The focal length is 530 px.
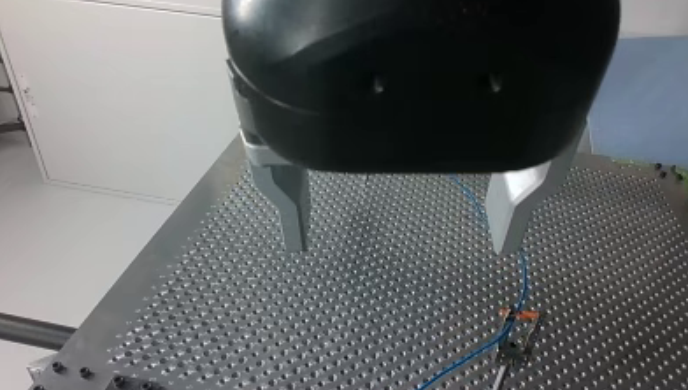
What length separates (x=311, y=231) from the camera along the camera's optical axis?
774 mm

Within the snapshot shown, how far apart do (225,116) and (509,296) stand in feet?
4.040

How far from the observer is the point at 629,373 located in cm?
58.9

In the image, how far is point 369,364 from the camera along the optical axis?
22.92 inches

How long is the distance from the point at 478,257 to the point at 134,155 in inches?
57.33

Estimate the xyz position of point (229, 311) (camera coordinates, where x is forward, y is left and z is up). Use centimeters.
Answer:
(63.7, 13.7, -13.9)

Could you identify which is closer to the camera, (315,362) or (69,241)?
(315,362)

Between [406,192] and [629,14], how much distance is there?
1.006 meters

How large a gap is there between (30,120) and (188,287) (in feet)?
5.017

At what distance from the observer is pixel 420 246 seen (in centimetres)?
75.7

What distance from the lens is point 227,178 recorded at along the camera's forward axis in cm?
87.7

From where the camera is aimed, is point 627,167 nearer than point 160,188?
Yes

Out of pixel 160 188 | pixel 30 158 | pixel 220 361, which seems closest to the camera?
pixel 220 361

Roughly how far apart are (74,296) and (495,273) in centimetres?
133.6

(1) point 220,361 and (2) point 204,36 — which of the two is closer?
(1) point 220,361

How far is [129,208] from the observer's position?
1.942 metres

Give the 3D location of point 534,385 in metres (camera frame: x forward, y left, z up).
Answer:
(0.568, -0.207, -0.207)

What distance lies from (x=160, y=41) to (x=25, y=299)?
84.5 centimetres

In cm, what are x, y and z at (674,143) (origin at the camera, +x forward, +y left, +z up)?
(107.1, -67.1, 10.5)

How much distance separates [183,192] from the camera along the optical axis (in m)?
1.914

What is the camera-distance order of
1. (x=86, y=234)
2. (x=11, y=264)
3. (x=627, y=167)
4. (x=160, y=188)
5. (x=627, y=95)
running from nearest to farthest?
1. (x=627, y=167)
2. (x=627, y=95)
3. (x=11, y=264)
4. (x=86, y=234)
5. (x=160, y=188)

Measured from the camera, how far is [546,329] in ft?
2.091

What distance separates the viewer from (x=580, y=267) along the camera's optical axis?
29.04 inches
